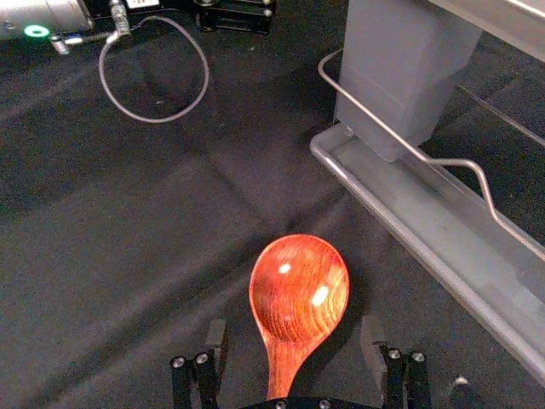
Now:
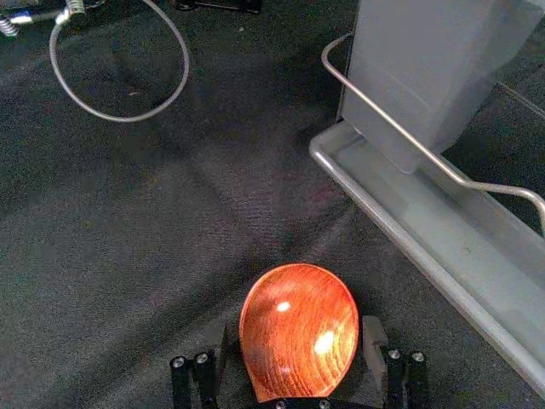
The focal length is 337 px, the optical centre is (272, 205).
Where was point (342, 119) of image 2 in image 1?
[338, 121]
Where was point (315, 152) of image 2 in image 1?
[315, 149]
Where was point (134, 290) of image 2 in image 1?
[160, 262]
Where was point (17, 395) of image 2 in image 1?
[64, 343]
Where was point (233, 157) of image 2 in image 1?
[245, 154]
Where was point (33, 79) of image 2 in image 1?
[74, 91]
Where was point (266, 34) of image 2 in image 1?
[274, 51]
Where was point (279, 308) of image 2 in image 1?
[283, 270]
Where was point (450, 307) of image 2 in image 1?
[429, 277]
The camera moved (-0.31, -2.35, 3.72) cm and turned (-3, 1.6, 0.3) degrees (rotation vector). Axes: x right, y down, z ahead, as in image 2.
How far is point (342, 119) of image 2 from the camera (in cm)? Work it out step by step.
In image 1: (338, 121)
Lens distortion: small
Corrected for the turn = (338, 121) rotated by (3, -1.6, -0.3) degrees = (329, 102)
Shift in y = 102 − 119 = -17 px
Pixels from centre = 102 − 205 = -103 px
Depth = (focal length × move down − pixels from centre × move ahead) / shift = (337 × (-2.35) − (-103) × 3.72) / (-17) = (-791.95 − (-383.16)) / (-17) = -408.79 / (-17) = 24.0 cm
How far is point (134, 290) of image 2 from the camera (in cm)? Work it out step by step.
In image 1: (160, 262)
Lens distortion: small
Corrected for the turn = (160, 262) rotated by (3, -1.6, -0.3) degrees = (151, 245)
Shift in y = 245 − 290 = -45 px
Pixels from centre = 245 − 205 = 40 px
Depth = (focal length × move down − pixels from centre × move ahead) / shift = (337 × (-2.35) − 40 × 3.72) / (-45) = (-791.95 − 148.8) / (-45) = -940.75 / (-45) = 20.9 cm
